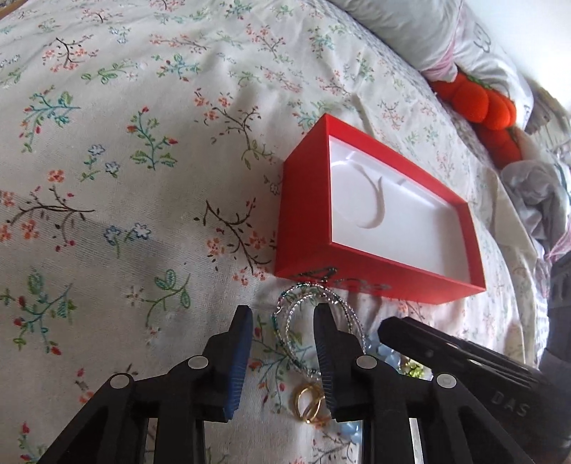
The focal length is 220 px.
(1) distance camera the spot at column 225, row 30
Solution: 9.8 in
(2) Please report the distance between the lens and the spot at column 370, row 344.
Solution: 6.9 in
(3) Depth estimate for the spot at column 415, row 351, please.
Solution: 5.0 in
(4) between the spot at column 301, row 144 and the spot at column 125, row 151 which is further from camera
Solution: the spot at column 301, row 144
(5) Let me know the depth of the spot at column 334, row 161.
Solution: 6.6 in
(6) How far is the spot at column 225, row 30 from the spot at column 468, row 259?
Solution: 14.9 in
